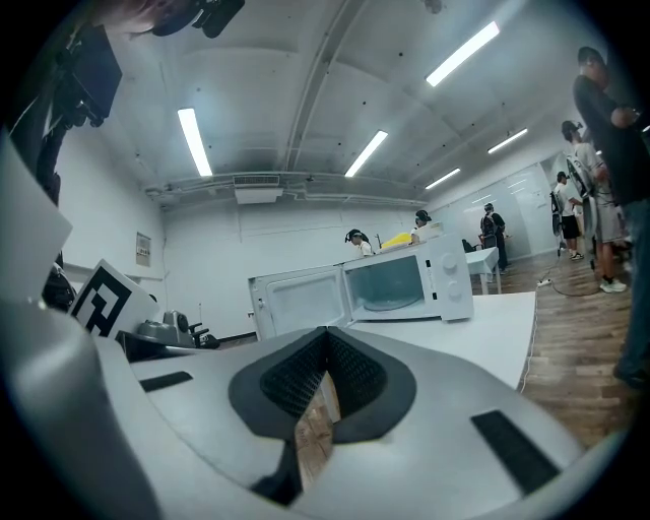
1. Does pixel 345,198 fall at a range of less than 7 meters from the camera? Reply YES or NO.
YES.
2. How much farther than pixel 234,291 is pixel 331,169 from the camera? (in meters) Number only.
0.66
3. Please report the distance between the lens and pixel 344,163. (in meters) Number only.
3.45
